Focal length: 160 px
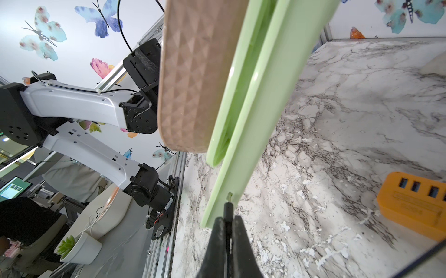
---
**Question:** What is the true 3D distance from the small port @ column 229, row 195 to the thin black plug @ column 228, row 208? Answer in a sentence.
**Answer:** Between the small port @ column 229, row 195 and the thin black plug @ column 228, row 208, the distance is 2 cm.

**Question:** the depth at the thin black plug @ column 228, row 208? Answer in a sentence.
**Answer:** The camera sees the thin black plug @ column 228, row 208 at a depth of 9 cm.

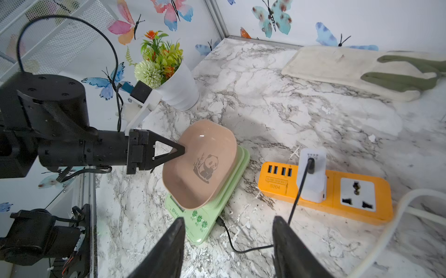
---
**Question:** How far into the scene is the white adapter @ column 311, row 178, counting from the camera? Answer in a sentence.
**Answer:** The distance between the lens and the white adapter @ column 311, row 178 is 18 cm.

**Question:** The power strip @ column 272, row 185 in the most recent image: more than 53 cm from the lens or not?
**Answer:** Nope

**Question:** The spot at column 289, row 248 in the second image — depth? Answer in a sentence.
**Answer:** The range from the camera to the spot at column 289, row 248 in the second image is 7 cm.

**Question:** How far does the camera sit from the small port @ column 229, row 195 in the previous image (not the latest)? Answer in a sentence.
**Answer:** The distance from the camera to the small port @ column 229, row 195 in the previous image (not the latest) comes out to 11 cm.

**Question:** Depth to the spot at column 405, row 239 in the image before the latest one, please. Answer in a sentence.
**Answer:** The camera sees the spot at column 405, row 239 in the image before the latest one at a depth of 18 cm.

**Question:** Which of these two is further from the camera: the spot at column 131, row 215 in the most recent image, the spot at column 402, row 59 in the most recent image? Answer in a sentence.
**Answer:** Comparing the spot at column 131, row 215 in the most recent image with the spot at column 402, row 59 in the most recent image, the object at greater depth is the spot at column 131, row 215 in the most recent image.

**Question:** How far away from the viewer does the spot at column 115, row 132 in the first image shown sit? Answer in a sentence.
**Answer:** The distance between the lens and the spot at column 115, row 132 in the first image shown is 70 cm.

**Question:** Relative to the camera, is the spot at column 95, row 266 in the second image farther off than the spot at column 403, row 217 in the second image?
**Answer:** Yep

